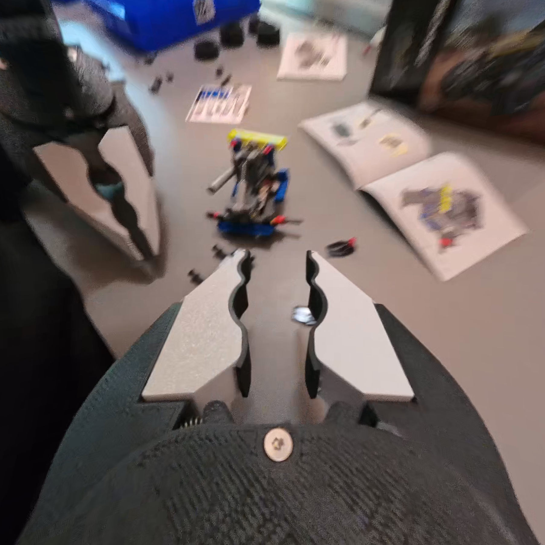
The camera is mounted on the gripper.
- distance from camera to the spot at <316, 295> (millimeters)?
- 101 millimeters
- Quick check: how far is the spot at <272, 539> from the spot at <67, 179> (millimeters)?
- 237 millimeters
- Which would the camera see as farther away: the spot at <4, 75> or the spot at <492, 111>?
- the spot at <492, 111>
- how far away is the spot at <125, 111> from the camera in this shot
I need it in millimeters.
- 199 millimeters
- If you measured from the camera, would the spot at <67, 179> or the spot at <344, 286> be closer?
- the spot at <344, 286>
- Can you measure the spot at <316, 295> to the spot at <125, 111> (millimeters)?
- 216 millimeters
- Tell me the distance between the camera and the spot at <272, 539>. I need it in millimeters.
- 38 millimeters
